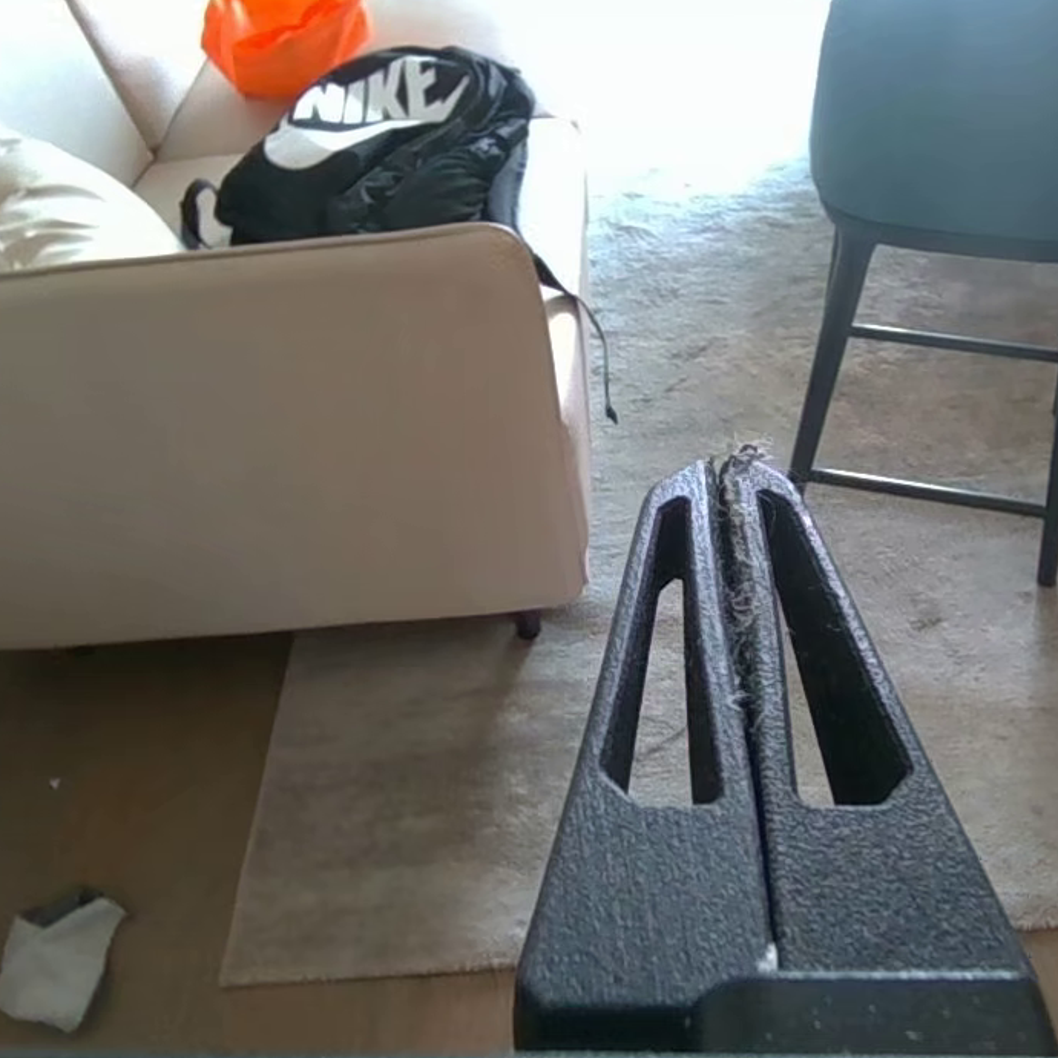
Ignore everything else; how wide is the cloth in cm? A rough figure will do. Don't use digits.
eleven centimetres
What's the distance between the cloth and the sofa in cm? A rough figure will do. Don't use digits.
sixty-one centimetres
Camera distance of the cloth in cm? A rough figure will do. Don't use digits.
one hundred nine centimetres
